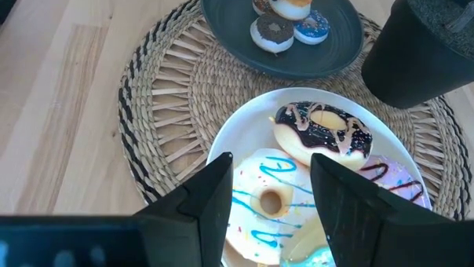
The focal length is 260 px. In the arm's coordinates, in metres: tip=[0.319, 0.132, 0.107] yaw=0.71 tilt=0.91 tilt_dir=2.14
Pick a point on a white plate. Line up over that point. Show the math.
White plate: at (245, 135)
Spot straight below the gripper: (246, 210)
Offset right in the image ≈ 0.001 m
Offset up in the image ≈ 0.070 m
Image right, in the arm's axes = (cos(yaw), sin(yaw)) = (cos(0.71), sin(0.71)) = (0.758, 0.652)
Image up, in the arm's axes = (-sin(yaw), cos(yaw)) = (-0.652, 0.758)
Move = offset right × image right + offset up × image up = 0.001 × (0.758, 0.652) + 0.070 × (-0.652, 0.758) = (-0.045, 0.054) m
Target = tip + move = (0.319, 0.132) + (-0.045, 0.054) = (0.274, 0.186) m
Length of the move = √((-0.045)² + 0.054²) = 0.070 m
Lined up before moving (within 0.02 m)? 0.070 ≥ 0.02, so no
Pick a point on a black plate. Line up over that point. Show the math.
Black plate: at (308, 60)
Spot straight below the gripper: (246, 210)
Offset right in the image ≈ 0.071 m
Offset up in the image ≈ 0.171 m
Image right, in the arm's axes = (cos(yaw), sin(yaw)) = (cos(0.71), sin(0.71)) = (0.758, 0.652)
Image up, in the arm's axes = (-sin(yaw), cos(yaw)) = (-0.652, 0.758)
Move = offset right × image right + offset up × image up = 0.071 × (0.758, 0.652) + 0.171 × (-0.652, 0.758) = (-0.058, 0.176) m
Target = tip + move = (0.319, 0.132) + (-0.058, 0.176) = (0.261, 0.308) m
Length of the move = √((-0.058)² + 0.176²) = 0.185 m
Lined up before moving (within 0.02 m)? 0.185 ≥ 0.02, so no
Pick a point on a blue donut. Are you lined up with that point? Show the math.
Blue donut: at (315, 28)
Spot straight below the gripper: (246, 210)
Offset right in the image ≈ 0.078 m
Offset up in the image ≈ 0.209 m
Image right, in the arm's axes = (cos(yaw), sin(yaw)) = (cos(0.71), sin(0.71)) = (0.758, 0.652)
Image up, in the arm's axes = (-sin(yaw), cos(yaw)) = (-0.652, 0.758)
Move = offset right × image right + offset up × image up = 0.078 × (0.758, 0.652) + 0.209 × (-0.652, 0.758) = (-0.077, 0.209) m
Target = tip + move = (0.319, 0.132) + (-0.077, 0.209) = (0.242, 0.341) m
Length of the move = √((-0.077)² + 0.209²) = 0.223 m
Lined up (within 0.02 m)? 0.223 ≥ 0.02, so no
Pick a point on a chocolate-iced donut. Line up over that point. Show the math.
Chocolate-iced donut: at (316, 129)
Spot straight below the gripper: (246, 210)
Offset right in the image ≈ 0.047 m
Offset up in the image ≈ 0.055 m
Image right, in the arm's axes = (cos(yaw), sin(yaw)) = (cos(0.71), sin(0.71)) = (0.758, 0.652)
Image up, in the arm's axes = (-sin(yaw), cos(yaw)) = (-0.652, 0.758)
Move = offset right × image right + offset up × image up = 0.047 × (0.758, 0.652) + 0.055 × (-0.652, 0.758) = (0.000, 0.072) m
Target = tip + move = (0.319, 0.132) + (0.000, 0.072) = (0.319, 0.204) m
Length of the move = √(0.000² + 0.072²) = 0.072 m
Lined up before moving (within 0.02 m)? 0.072 ≥ 0.02, so no
